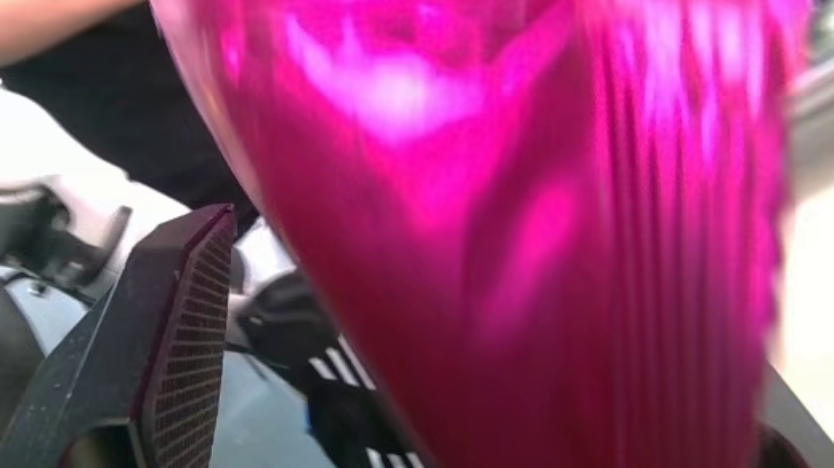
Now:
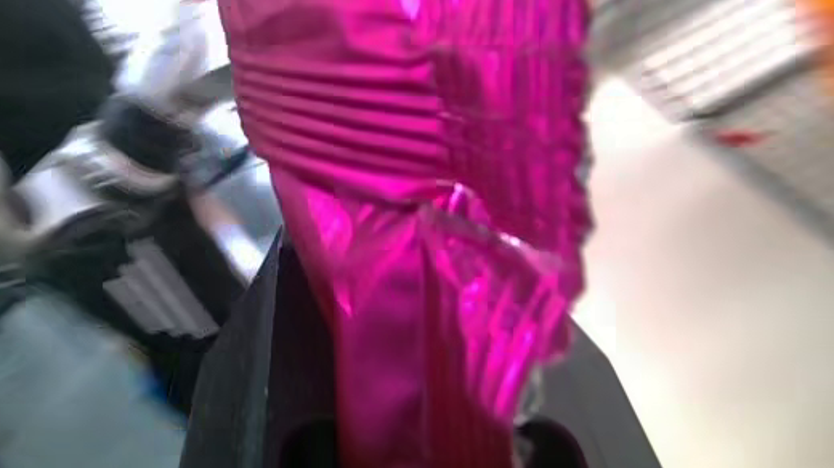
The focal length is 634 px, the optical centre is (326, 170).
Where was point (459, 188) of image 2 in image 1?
moved
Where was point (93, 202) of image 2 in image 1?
[285, 266]
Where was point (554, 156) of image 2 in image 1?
on the gripper
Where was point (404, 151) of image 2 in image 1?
moved
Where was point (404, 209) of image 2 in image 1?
moved
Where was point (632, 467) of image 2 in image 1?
on the gripper
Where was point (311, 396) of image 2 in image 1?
on the gripper
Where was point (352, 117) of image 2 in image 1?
moved
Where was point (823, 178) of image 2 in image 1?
out of view
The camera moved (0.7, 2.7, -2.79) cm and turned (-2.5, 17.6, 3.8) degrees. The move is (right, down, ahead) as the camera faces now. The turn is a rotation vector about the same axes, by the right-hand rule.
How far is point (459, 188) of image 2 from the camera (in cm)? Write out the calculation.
In image 1: it moved, so can't triangulate
Depth: about 6.2 cm
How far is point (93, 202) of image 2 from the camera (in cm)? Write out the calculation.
In image 1: (285, 266)
Lens distortion: small
With the camera's turn undone = (285, 266) rotated by (2.5, -17.6, -3.8) degrees = (86, 253)
Disparity in y = 253 - 202 = 51 px
Pixels from centre = 253 - 170 = 83 px
Depth = (focal length * move down - pixels from centre * move ahead) / disparity = (634 * 2.7 - 83 * (-2.79)) / 51 = (1711.8 - (-231.57)) / 51 = 1943.37 / 51 = 38.1 cm
